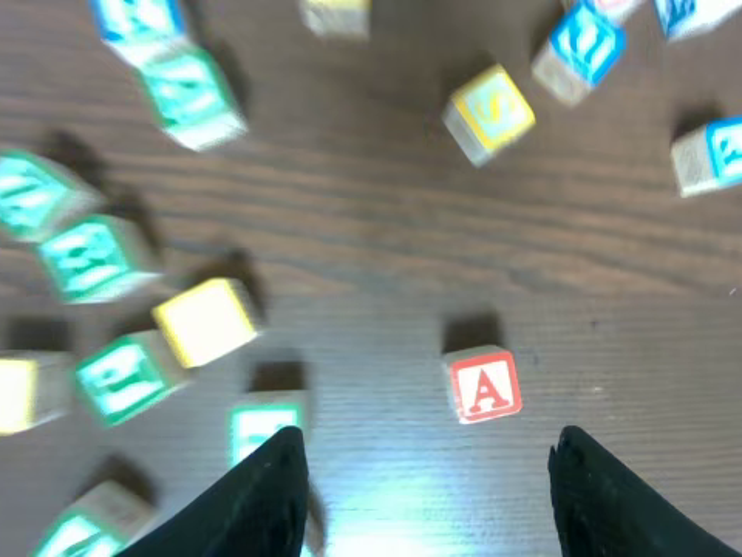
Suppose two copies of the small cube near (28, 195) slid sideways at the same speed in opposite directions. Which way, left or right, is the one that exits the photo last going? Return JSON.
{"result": "right"}
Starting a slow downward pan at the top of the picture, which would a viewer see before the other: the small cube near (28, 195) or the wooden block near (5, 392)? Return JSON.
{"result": "the small cube"}
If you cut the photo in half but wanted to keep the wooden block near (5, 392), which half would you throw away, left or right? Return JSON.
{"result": "right"}
